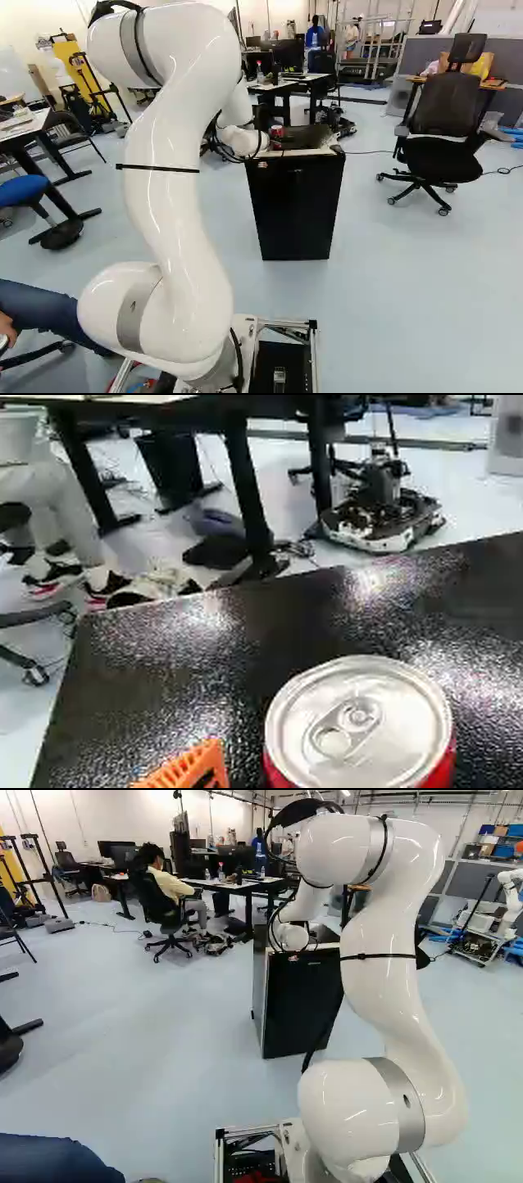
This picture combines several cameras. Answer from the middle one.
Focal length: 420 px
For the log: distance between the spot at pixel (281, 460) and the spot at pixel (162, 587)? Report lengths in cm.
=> Roughly 251.5cm.
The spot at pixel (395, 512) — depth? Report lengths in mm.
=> Close to 2229mm.
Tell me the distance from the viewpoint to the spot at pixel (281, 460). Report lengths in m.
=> The depth is 4.044m.
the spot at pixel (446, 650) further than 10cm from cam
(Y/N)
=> Y.
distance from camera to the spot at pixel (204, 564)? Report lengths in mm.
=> About 2371mm.
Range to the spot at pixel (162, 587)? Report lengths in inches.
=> Around 74.0in.
